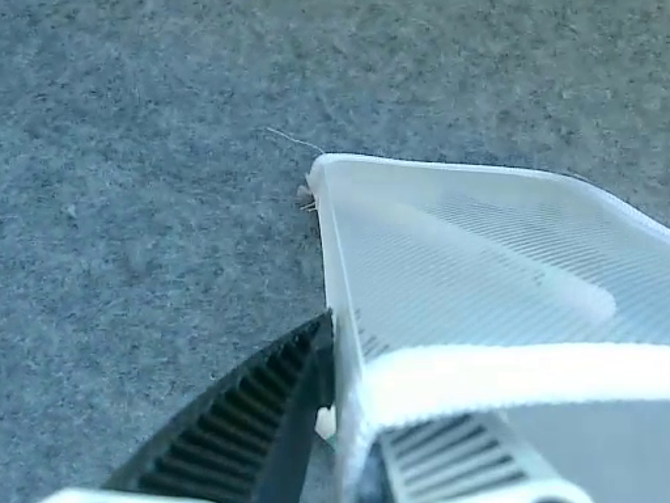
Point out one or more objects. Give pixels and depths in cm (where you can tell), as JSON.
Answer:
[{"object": "pouch", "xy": [522, 273]}, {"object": "desk", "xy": [131, 129], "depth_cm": 29.3}]

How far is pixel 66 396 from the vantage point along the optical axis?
272mm

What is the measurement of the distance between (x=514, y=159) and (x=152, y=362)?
19.9 centimetres

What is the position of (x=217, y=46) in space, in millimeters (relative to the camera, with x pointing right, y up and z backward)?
(-59, 104, -301)

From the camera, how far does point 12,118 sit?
0.963 feet

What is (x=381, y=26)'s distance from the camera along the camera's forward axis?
0.304 m

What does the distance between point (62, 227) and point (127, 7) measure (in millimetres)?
117

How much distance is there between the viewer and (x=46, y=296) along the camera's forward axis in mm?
279

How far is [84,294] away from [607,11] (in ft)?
0.979

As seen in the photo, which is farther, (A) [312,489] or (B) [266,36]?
(B) [266,36]

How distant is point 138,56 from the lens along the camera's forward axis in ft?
0.982

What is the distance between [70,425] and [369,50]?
0.228 metres

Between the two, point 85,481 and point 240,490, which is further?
point 85,481

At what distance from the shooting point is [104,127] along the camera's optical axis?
29.3cm

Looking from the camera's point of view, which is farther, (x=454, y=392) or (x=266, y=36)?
(x=266, y=36)

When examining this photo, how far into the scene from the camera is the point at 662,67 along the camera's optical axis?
30.0cm

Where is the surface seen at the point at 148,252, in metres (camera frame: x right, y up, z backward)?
(-0.088, 0.000, -0.283)

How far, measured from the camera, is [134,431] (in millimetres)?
270
